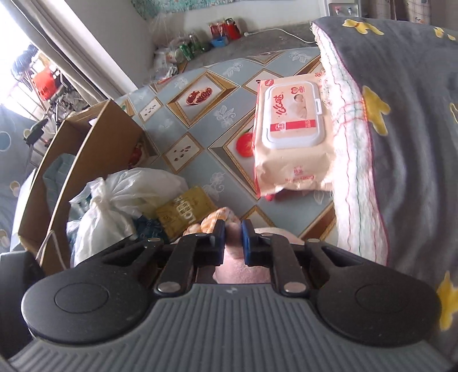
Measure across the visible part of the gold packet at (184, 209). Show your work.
Physical size ≈ 7.5 cm
Edges: (162, 226), (206, 194)
Size in pixels = sqrt((206 - 162)^2 + (226 - 194)^2) = 54 px
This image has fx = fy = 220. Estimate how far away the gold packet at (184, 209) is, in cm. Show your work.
Depth = focal length * physical size / size in pixels = 220 * 7.5 / 54 = 30.6 cm
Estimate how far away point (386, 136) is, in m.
0.19
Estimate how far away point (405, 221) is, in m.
0.16
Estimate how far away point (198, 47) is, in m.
1.58
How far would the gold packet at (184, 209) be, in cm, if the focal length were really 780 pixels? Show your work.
Depth = focal length * physical size / size in pixels = 780 * 7.5 / 54 = 108.3 cm
